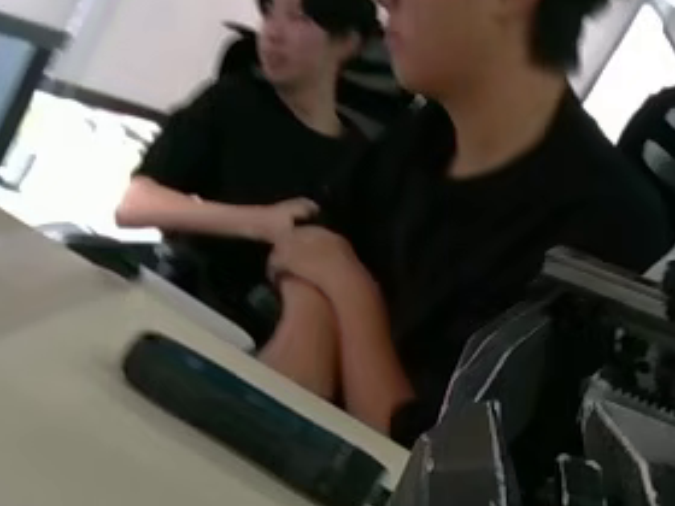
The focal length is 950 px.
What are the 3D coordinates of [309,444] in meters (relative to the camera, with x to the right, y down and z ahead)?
(-0.017, 0.116, 0.577)

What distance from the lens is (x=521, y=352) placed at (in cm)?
19.6

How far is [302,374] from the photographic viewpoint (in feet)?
3.160

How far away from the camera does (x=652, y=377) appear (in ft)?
0.716

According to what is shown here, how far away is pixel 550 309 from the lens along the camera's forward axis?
8.42 inches

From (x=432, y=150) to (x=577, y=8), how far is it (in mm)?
195

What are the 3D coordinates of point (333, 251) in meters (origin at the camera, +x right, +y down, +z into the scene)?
(-0.002, 0.000, 1.032)

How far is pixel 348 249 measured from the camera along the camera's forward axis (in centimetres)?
103.5

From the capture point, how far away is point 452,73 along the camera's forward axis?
91.0 cm

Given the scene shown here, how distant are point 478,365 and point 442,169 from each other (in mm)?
782

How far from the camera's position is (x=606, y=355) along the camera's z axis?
0.221 meters

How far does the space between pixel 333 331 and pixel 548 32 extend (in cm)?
35.7

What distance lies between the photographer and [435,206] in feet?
3.106

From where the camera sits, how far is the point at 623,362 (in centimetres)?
22.0

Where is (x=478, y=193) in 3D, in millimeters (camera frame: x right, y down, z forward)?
(136, -56, 920)
